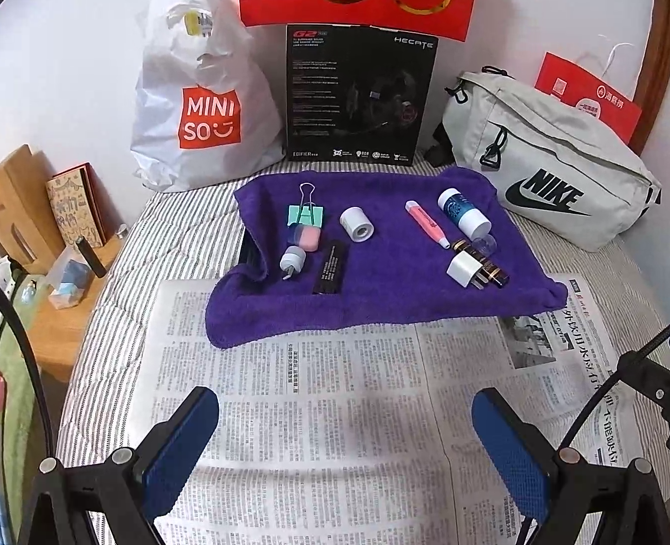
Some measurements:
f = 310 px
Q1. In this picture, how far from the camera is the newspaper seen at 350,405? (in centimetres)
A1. 24

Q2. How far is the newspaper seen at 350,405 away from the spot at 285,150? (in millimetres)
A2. 415

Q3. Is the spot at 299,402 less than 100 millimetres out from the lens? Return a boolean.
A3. false

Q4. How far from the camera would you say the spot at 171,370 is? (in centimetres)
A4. 25

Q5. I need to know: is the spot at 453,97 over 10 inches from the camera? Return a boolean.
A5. true

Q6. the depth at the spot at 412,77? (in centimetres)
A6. 38

